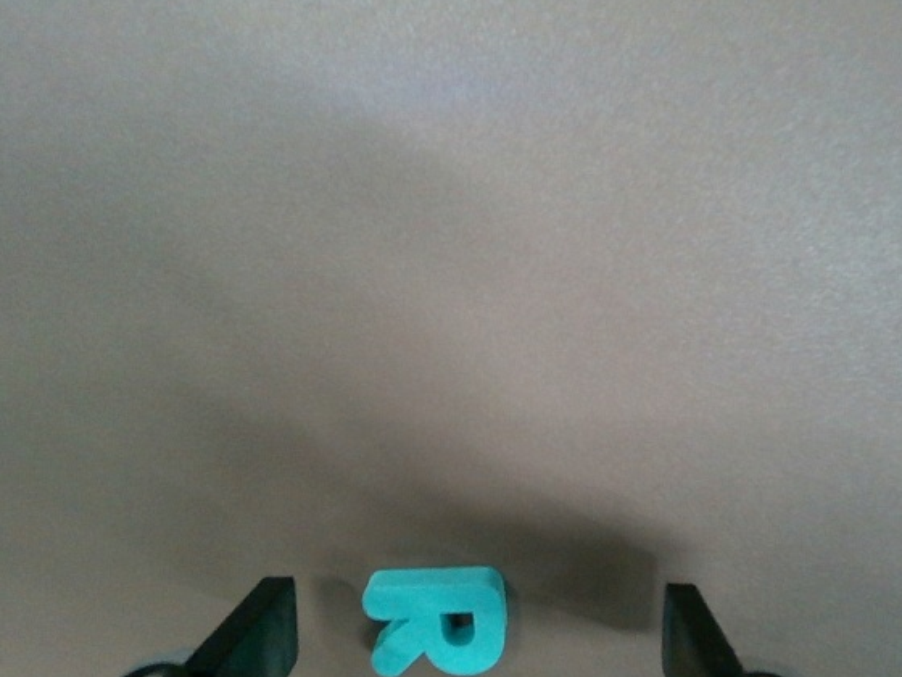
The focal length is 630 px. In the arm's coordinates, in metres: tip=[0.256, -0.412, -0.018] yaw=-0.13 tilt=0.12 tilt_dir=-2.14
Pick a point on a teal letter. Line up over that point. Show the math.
Teal letter: at (424, 603)
Going straight down, the gripper lands at: (481, 613)
Gap right in the picture ≈ -0.011 m
Gap up in the picture ≈ 0.014 m
Picture right, in the arm's axes = (cos(yaw), sin(yaw)) = (cos(-0.13), sin(-0.13)) = (0.992, -0.130)
Picture up, in the arm's axes = (-sin(yaw), cos(yaw)) = (0.130, 0.992)
Move = gap right × picture right + gap up × picture up = -0.011 × (0.992, -0.130) + 0.014 × (0.130, 0.992) = (-0.009, 0.015) m
New position = tip + move = (0.256, -0.412) + (-0.009, 0.015) = (0.247, -0.397) m
Length of the move = √((-0.009)² + 0.015²) = 0.017 m
Lined up before moving (within 0.02 m)? 0.017 < 0.02, so yes
